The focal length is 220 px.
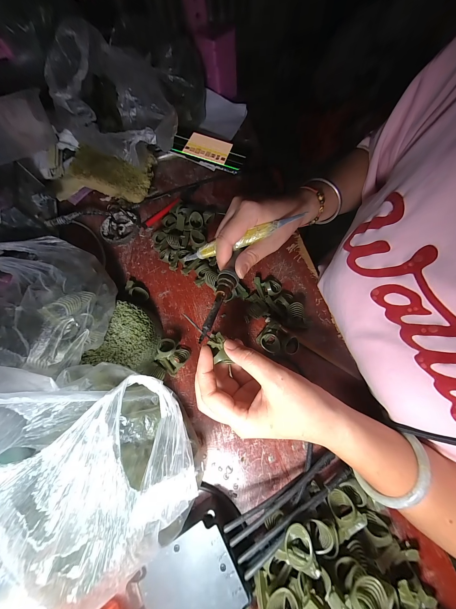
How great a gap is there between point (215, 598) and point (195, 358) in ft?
0.691

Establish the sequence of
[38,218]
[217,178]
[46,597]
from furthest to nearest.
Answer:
1. [217,178]
2. [38,218]
3. [46,597]

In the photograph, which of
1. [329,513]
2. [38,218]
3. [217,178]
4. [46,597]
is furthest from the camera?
[217,178]

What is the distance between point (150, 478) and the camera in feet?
0.550

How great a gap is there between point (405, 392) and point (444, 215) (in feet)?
0.480

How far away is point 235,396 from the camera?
0.732ft

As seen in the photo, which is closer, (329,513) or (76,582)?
(76,582)

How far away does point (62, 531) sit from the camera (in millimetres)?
159

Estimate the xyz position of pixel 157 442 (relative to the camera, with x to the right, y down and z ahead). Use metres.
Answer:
(-0.059, 0.116, 0.184)

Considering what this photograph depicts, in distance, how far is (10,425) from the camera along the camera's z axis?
0.172 m

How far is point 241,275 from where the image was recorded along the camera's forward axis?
0.233 metres

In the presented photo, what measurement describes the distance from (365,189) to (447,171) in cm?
15.3

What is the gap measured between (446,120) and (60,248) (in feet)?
1.412

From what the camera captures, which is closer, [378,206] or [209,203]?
[378,206]

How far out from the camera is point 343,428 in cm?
17.9

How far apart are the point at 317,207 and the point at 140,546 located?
37.1 centimetres

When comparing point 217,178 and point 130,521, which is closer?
point 130,521

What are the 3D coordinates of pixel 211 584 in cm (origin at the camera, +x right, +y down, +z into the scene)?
(-1.4, 23.7, 18.6)

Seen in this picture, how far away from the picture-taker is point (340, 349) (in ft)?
0.979

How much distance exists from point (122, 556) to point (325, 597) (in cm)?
16.4

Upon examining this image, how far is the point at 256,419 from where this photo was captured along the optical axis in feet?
0.594

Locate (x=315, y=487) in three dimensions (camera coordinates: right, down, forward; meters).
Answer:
(0.093, 0.193, 0.232)

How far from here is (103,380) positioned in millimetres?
255
